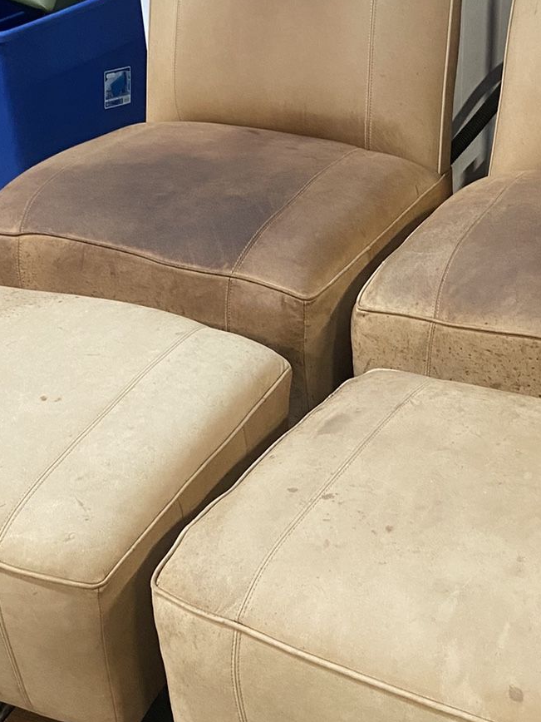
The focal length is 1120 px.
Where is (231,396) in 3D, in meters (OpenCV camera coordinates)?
(-0.04, 0.04, 1.27)

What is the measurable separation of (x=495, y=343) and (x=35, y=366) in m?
0.54

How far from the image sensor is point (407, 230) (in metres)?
1.63

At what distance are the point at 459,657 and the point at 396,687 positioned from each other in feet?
0.19

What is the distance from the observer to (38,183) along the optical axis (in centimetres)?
170

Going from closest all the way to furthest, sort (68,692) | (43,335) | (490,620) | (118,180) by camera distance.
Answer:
(490,620)
(68,692)
(43,335)
(118,180)

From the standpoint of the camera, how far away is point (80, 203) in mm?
1624

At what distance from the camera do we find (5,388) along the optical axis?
1280 mm

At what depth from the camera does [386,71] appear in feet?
5.52

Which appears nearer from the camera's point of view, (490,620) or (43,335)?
(490,620)

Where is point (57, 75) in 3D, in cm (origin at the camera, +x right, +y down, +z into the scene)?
(-47, -63, 249)

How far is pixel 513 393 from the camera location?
50.4 inches

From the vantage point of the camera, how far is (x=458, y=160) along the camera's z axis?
2.22 metres

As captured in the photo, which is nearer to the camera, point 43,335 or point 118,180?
point 43,335

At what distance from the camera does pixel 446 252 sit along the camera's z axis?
4.62ft

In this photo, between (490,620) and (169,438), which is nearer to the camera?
(490,620)

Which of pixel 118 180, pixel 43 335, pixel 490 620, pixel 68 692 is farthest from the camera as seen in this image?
pixel 118 180

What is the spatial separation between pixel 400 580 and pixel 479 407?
0.27 meters

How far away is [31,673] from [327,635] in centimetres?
38

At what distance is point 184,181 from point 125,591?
2.32 feet

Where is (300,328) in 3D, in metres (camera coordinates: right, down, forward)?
(0.04, -0.04, 1.46)

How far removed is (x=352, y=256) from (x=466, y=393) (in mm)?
371

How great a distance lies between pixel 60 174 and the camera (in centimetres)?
171
